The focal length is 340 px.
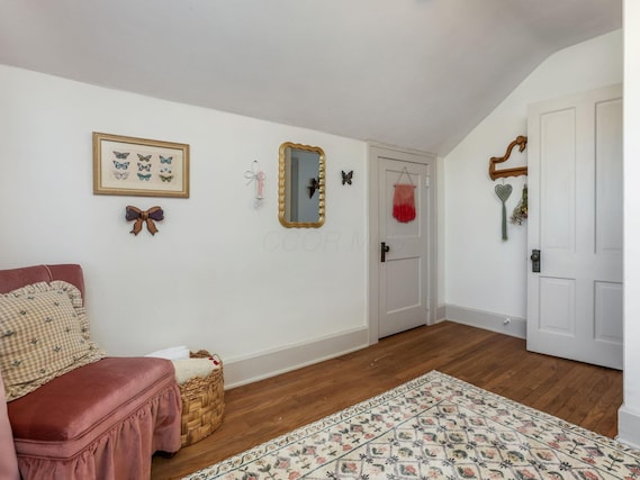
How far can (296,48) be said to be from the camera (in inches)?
86.7

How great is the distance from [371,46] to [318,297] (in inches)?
79.8

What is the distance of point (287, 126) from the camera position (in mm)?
2786

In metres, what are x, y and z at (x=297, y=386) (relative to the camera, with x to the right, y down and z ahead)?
(-0.16, 1.09, 2.51)

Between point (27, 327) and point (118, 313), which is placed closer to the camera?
point (27, 327)

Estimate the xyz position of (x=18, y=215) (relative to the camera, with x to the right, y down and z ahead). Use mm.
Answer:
(-1589, -131, 1839)

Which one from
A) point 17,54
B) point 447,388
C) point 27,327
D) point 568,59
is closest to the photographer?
point 27,327

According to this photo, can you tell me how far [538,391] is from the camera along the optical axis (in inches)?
91.3

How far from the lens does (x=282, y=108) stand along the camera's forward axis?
2.61m

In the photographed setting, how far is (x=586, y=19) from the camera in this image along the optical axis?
265cm

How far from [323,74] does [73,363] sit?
2.28 meters

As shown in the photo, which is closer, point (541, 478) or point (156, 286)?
point (541, 478)

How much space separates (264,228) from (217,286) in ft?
1.85

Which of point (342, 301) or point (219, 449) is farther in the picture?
point (342, 301)

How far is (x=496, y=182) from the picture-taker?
3.59 metres

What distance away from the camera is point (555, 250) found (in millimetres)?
2912

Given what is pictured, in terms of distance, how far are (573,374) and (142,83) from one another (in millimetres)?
3712

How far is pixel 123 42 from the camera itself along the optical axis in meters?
1.86

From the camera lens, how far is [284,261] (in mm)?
2795

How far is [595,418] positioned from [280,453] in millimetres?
1881

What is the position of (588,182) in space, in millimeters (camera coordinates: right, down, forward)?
(2259, -482, 2725)

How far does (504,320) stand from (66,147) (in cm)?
403

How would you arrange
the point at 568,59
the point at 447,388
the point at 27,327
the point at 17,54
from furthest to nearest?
the point at 568,59
the point at 447,388
the point at 17,54
the point at 27,327
